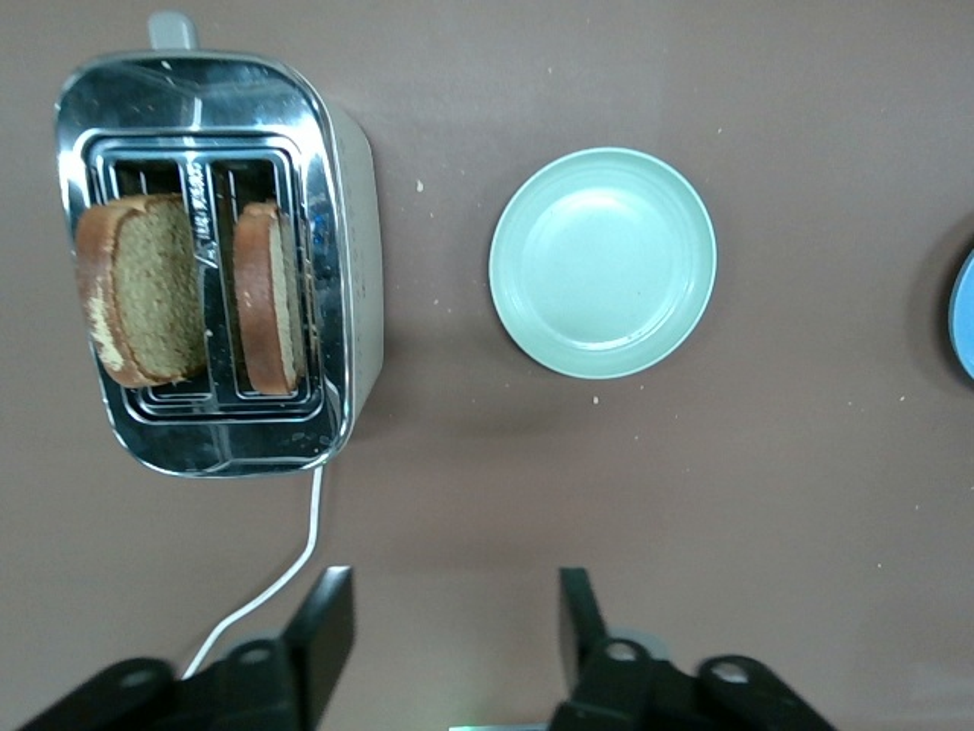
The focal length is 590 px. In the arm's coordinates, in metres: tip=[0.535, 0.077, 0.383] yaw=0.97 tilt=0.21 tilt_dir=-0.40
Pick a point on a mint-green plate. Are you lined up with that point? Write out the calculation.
Mint-green plate: pixel (603, 252)
Going straight down, the gripper lands at: (461, 316)
Gap right in the picture ≈ 0.127 m
Gap up in the picture ≈ 0.055 m
Picture right, in the arm's axes = (cos(yaw), sin(yaw)) = (cos(0.97), sin(0.97)) = (0.565, 0.825)
Picture up, in the arm's axes = (-sin(yaw), cos(yaw)) = (-0.825, 0.565)
Move = gap right × picture right + gap up × picture up = 0.127 × (0.565, 0.825) + 0.055 × (-0.825, 0.565) = (0.026, 0.136) m
New position = tip + move = (0.535, 0.077) + (0.026, 0.136) = (0.561, 0.213) m
Distance to move = √(0.026² + 0.136²) = 0.138 m
Lined up (within 0.02 m)? 0.138 ≥ 0.02, so no
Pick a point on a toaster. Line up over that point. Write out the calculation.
Toaster: pixel (224, 130)
Going straight down, the gripper lands at: (461, 316)
Gap right in the picture ≈ -0.123 m
Gap up in the picture ≈ 0.142 m
Picture right, in the arm's axes = (cos(yaw), sin(yaw)) = (cos(0.97), sin(0.97)) = (0.565, 0.825)
Picture up, in the arm's axes = (-sin(yaw), cos(yaw)) = (-0.825, 0.565)
Move = gap right × picture right + gap up × picture up = -0.123 × (0.565, 0.825) + 0.142 × (-0.825, 0.565) = (-0.187, -0.021) m
New position = tip + move = (0.535, 0.077) + (-0.187, -0.021) = (0.348, 0.056) m
Distance to move = √((-0.187)² + (-0.021)²) = 0.188 m
Lined up already (within 0.02 m)? 0.188 ≥ 0.02, so no
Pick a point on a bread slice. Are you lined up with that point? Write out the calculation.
Bread slice: pixel (133, 242)
Going straight down, the gripper lands at: (461, 316)
Gap right in the picture ≈ -0.169 m
Gap up in the picture ≈ 0.085 m
Picture right, in the arm's axes = (cos(yaw), sin(yaw)) = (cos(0.97), sin(0.97)) = (0.565, 0.825)
Picture up, in the arm's axes = (-sin(yaw), cos(yaw)) = (-0.825, 0.565)
Move = gap right × picture right + gap up × picture up = -0.169 × (0.565, 0.825) + 0.085 × (-0.825, 0.565) = (-0.166, -0.091) m
New position = tip + move = (0.535, 0.077) + (-0.166, -0.091) = (0.369, -0.014) m
Distance to move = √((-0.166)² + (-0.091)²) = 0.189 m
Lined up (within 0.02 m)? 0.189 ≥ 0.02, so no
